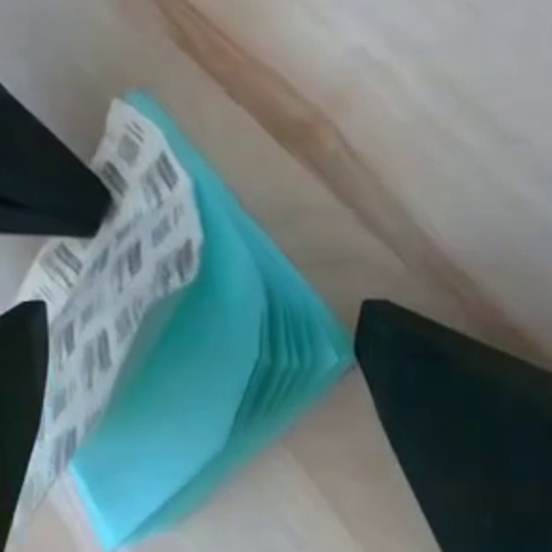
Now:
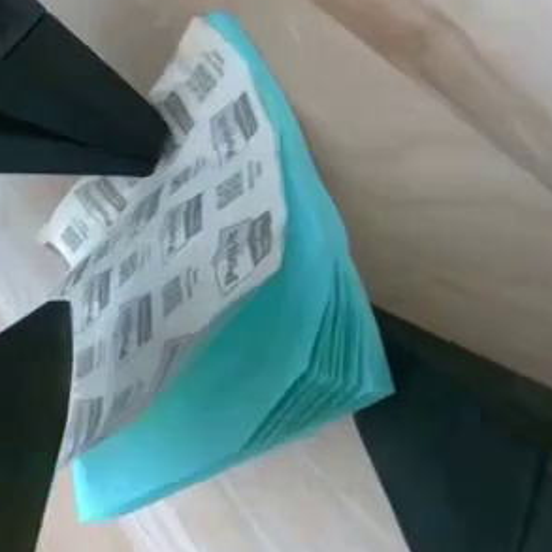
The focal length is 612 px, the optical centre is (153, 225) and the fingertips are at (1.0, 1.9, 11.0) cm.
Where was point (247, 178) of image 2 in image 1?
[172, 219]
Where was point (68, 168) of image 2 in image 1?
[24, 229]
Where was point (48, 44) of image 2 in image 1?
[8, 121]
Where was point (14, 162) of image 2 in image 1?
out of view
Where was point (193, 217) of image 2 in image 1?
[134, 259]
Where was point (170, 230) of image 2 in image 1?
[118, 274]
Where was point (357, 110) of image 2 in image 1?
[258, 181]
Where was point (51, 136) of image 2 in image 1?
[12, 202]
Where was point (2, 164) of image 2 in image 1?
out of view
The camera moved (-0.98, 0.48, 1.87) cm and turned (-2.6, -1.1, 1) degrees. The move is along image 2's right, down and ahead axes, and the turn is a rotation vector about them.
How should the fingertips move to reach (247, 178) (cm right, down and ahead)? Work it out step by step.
Match in image 1: (172, 219)
Lens distortion: small
Without the rotation = (172, 219) rotated by (2.6, 1.1, -1) degrees = (183, 191)
Disparity in x = 183 - 247 = -64 px
Pixels from centre = 183 - 153 = 30 px
Depth = (focal length * move right - pixels from centre * move ahead) / disparity = (612 * (-0.98) - 30 * 1.87) / (-64) = (-599.76 - 56.1) / (-64) = -655.86 / (-64) = 10.2 cm
Right of the camera = (x - centre x) * depth / focal length = (247 - 153) * 10.2 / 612 = 1.6 cm
Down from the camera = (y - centre y) * depth / focal length = (178 - 225) * 10.2 / 612 = -0.8 cm
From the fingertips = (right, down, depth) - fingertips = (1.6, -0.8, 10.2) - (1.0, 1.9, 11.0) = (0.6, -2.7, -0.8) cm
Between the fingers? no
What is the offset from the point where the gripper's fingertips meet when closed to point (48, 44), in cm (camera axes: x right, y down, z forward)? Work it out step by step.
Match in image 1: (8, 121)
Lens distortion: small
Without the rotation = (8, 121) rotated by (2.6, 1.1, -1) degrees = (17, 95)
Disparity in y = 95 - 44 = 51 px
Pixels from centre = 95 - 225 = -130 px
Depth = (focal length * move down - pixels from centre * move ahead) / disparity = (612 * 0.48 - (-130) * 1.87) / 51 = (293.76 - (-243.1)) / 51 = 536.86 / 51 = 10.5 cm
Right of the camera = (x - centre x) * depth / focal length = (48 - 153) * 10.5 / 612 = -1.8 cm
Down from the camera = (y - centre y) * depth / focal length = (44 - 225) * 10.5 / 612 = -3.1 cm
From the fingertips = (right, down, depth) - fingertips = (-1.8, -3.1, 10.5) - (1.0, 1.9, 11.0) = (-2.8, -5.0, -0.5) cm
Between the fingers? no
